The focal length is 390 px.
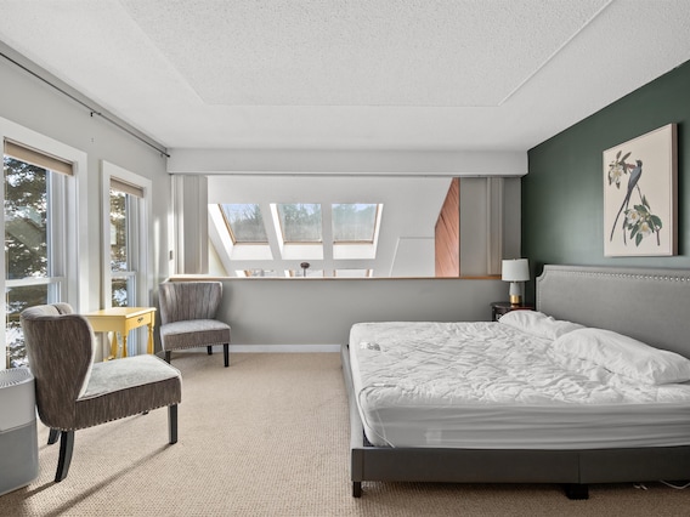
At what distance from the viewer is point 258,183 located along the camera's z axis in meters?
5.18

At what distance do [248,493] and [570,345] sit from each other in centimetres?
224

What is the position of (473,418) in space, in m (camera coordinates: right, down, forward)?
(0.61, 0.76, 1.85)

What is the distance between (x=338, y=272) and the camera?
656cm

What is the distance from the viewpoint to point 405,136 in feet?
13.0

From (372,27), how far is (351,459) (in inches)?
85.6

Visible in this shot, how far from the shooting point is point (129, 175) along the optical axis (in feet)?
12.0

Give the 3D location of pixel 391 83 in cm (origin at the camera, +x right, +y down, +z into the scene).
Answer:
(32, -122, 270)

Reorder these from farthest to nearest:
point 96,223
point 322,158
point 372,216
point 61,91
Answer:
point 372,216, point 322,158, point 96,223, point 61,91

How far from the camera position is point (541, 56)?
233cm

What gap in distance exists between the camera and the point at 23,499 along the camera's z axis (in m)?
1.82

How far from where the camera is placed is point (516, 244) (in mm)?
4845

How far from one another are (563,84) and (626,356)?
1.88m

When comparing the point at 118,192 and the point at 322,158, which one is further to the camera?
the point at 322,158

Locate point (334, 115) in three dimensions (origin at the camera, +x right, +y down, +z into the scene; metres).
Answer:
(-0.09, -1.24, 3.37)

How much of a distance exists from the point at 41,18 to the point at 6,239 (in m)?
1.34

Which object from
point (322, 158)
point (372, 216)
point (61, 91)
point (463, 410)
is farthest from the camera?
point (372, 216)

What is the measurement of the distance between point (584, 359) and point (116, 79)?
368 centimetres

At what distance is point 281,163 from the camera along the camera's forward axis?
4.48 metres

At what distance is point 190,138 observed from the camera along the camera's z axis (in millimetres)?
4092

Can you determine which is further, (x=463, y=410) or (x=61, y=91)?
(x=61, y=91)

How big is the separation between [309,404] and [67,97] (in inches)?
114

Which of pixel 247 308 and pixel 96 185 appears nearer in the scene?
pixel 96 185
